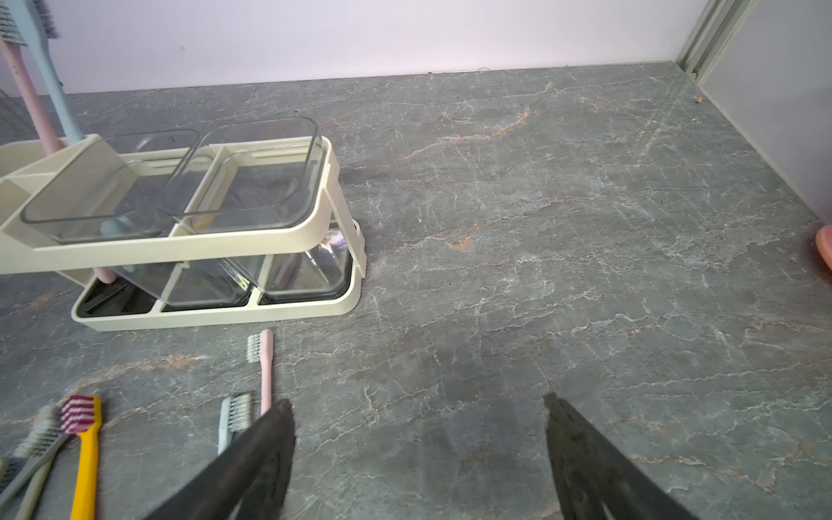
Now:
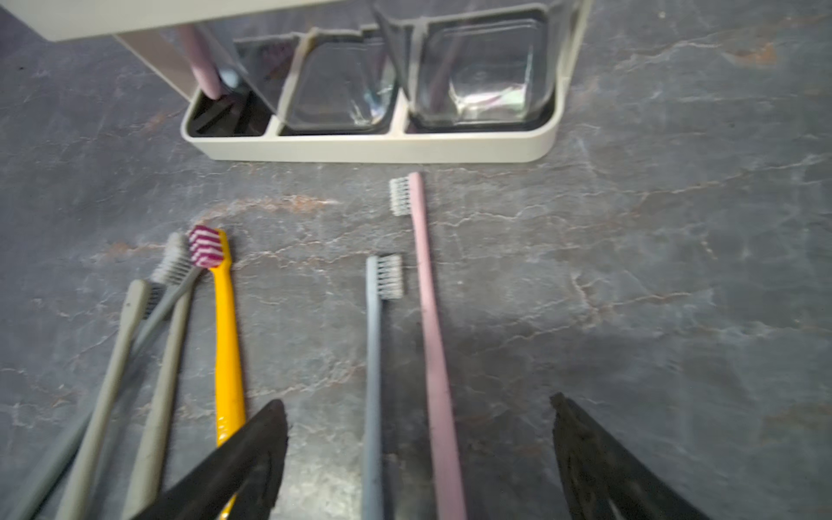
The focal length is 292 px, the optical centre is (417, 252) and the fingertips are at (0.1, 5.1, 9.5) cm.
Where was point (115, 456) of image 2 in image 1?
out of view
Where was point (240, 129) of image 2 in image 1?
[129, 306]
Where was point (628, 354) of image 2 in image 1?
[393, 437]
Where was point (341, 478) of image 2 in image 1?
out of view
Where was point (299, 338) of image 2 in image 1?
[158, 481]
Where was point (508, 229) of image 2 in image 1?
[328, 362]
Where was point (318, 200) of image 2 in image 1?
[191, 357]
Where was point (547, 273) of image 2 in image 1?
[350, 389]
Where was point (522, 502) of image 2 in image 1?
out of view
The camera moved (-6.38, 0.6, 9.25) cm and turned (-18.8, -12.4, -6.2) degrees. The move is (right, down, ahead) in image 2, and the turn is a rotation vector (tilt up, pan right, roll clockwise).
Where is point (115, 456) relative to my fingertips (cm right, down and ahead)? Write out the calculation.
Match in image 1: out of view, so can't triangulate
Depth: about 15.2 cm
Right of the camera: about -15.8 cm
Down from the camera: about 9.9 cm
Offset = (right, down, depth) - fingertips = (-15.8, 9.9, 15.2) - (0.1, 5.1, 9.5) = (-15.9, 4.8, 5.7) cm
Is that point where the fingertips would close? no
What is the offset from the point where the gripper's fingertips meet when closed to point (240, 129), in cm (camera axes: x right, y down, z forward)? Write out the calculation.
Match in image 1: (129, 306)
Lens distortion: small, but non-square pixels can throw off triangulation
Depth: about 18.2 cm
Right of the camera: about -11.1 cm
Down from the camera: about -7.2 cm
Offset = (right, down, depth) - fingertips = (-11.1, -7.2, 18.2) - (0.1, 5.1, 9.5) = (-11.2, -12.3, 8.7) cm
Is that point where the fingertips would close? no
